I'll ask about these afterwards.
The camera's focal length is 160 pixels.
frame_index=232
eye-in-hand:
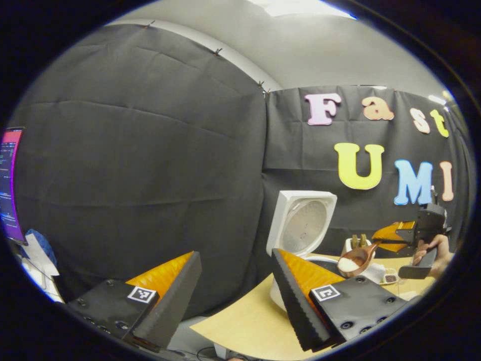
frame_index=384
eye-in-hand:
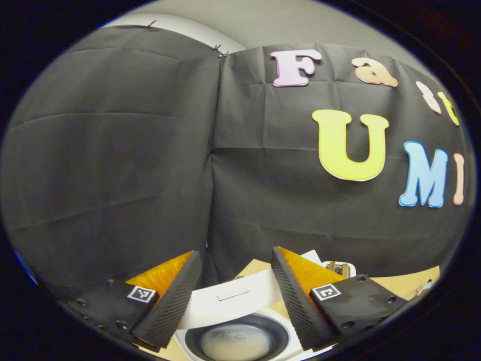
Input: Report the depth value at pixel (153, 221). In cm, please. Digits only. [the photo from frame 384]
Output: 66.0
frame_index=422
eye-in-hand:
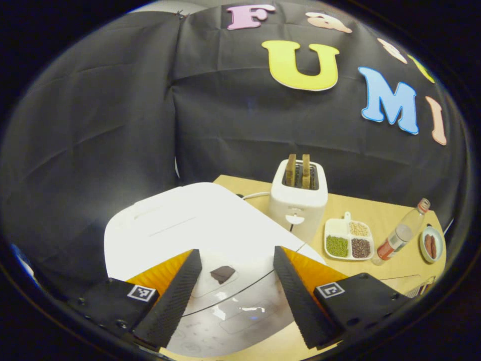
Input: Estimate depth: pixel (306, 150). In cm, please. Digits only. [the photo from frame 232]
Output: 110.3
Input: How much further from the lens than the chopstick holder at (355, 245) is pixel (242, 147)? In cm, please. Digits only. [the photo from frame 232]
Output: 55.9
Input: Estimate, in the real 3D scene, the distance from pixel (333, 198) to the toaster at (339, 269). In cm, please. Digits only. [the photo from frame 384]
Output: 35.3
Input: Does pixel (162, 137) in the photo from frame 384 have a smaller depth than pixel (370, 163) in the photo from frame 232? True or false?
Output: true
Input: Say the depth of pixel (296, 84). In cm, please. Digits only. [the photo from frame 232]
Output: 269.5
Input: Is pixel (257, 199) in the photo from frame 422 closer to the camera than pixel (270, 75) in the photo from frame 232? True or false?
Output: true
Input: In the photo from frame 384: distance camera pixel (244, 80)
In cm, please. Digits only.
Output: 82.2
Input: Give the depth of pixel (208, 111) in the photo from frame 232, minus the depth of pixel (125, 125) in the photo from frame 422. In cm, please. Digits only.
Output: 23.1
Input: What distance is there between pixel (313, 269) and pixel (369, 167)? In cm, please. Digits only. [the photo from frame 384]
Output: 65.0
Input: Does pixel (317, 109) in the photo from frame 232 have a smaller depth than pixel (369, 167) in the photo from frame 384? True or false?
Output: false
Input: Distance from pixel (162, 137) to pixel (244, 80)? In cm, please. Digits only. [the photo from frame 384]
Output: 63.8
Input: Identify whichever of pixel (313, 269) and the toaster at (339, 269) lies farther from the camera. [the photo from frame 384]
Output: toaster at (339, 269)
